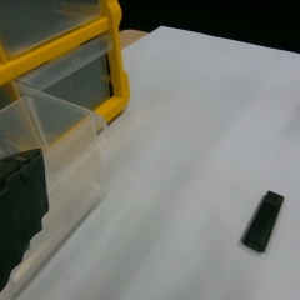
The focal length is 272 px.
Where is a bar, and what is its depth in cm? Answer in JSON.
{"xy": [264, 221], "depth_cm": 23.0}
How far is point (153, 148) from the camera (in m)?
0.310
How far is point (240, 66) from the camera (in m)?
0.444
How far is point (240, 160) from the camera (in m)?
0.293
